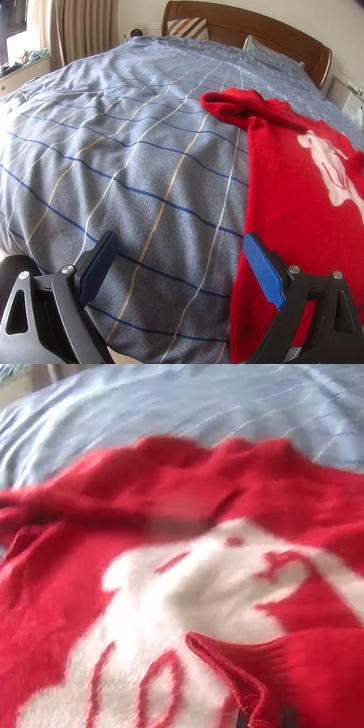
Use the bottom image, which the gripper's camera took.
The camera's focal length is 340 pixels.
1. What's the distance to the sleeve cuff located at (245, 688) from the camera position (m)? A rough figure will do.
About 0.12 m.
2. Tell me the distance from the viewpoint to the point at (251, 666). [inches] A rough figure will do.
5 in.
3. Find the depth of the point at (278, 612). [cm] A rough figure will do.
About 16 cm from the camera.
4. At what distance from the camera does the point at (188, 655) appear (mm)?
Close to 145 mm.
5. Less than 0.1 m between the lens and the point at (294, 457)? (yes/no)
no
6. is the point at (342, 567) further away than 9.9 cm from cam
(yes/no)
yes
